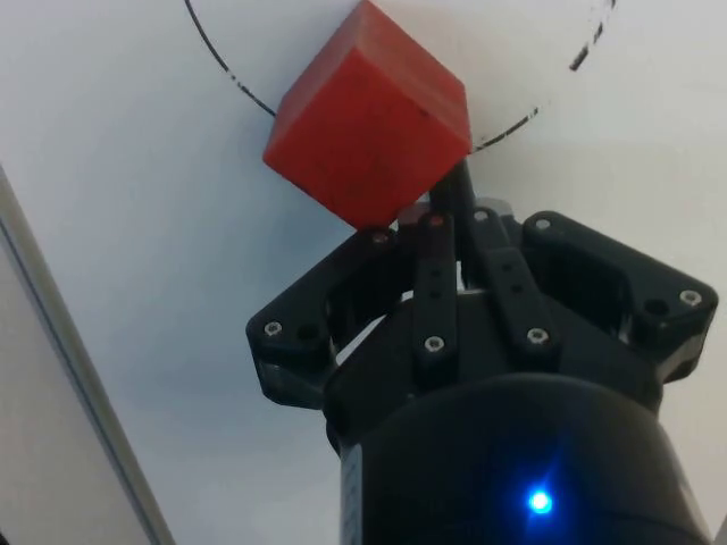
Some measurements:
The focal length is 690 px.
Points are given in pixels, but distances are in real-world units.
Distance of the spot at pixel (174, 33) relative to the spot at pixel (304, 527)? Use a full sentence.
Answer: The vector from the spot at pixel (304, 527) to the spot at pixel (174, 33) has a length of 325 mm.
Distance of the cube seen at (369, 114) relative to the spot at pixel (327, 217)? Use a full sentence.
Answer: The vector from the spot at pixel (327, 217) to the cube seen at (369, 114) has a length of 106 mm.
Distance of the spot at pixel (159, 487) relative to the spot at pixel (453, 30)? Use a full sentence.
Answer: The vector from the spot at pixel (453, 30) to the spot at pixel (159, 487) has a length of 324 mm.
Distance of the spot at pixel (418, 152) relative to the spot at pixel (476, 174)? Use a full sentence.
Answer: The vector from the spot at pixel (476, 174) to the spot at pixel (418, 152) has a length of 86 mm.
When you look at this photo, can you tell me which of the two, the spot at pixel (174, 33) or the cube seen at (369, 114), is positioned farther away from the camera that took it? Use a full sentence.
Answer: In terms of distance to the camera, between the spot at pixel (174, 33) and the cube seen at (369, 114) the larger belongs to the spot at pixel (174, 33).
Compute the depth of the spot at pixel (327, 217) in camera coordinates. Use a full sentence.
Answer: Looking through the camera, the spot at pixel (327, 217) is about 293 mm away.
